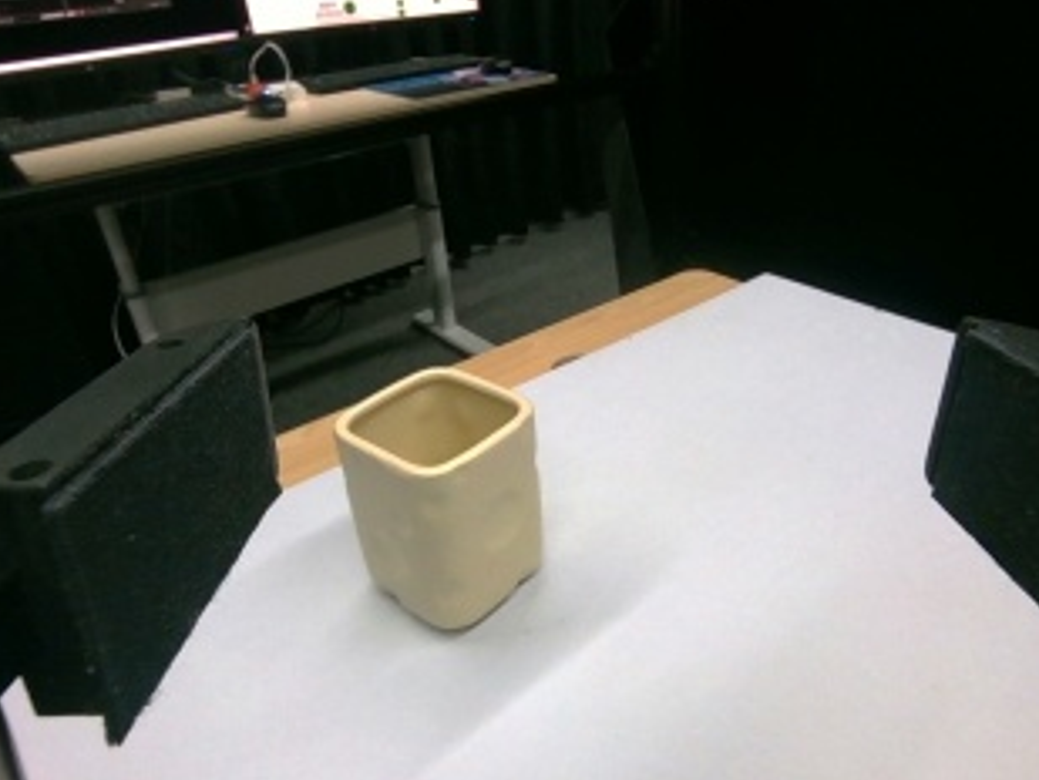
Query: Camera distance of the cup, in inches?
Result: 16.3
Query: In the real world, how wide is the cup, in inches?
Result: 3.8
